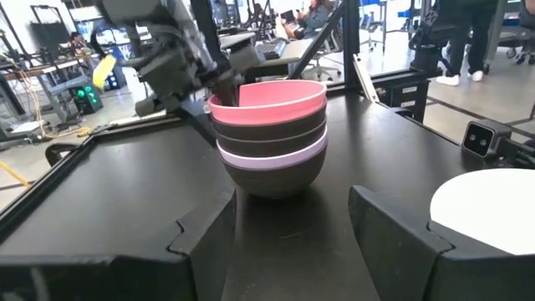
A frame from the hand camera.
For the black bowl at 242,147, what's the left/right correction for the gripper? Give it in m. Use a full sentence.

For the fingers to line up with the black bowl at 242,147, the hand should shift 0.041 m left.

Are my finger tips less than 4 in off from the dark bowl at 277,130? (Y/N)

N.

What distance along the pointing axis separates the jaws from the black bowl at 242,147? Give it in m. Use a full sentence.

Looking down the gripper's axis, the fingertips are behind the black bowl at 242,147 by 0.189 m.

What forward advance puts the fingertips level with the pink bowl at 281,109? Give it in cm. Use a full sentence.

The forward distance from the fingertips along the gripper's axis to the pink bowl at 281,109 is 18.3 cm.

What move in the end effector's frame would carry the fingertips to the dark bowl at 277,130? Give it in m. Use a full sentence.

Using the gripper's own axes, the move from the fingertips to the dark bowl at 277,130 is 0.002 m left, 0.021 m down and 0.184 m forward.

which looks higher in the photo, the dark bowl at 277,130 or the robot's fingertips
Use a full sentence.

In the photo, the dark bowl at 277,130 appears higher than the robot's fingertips.

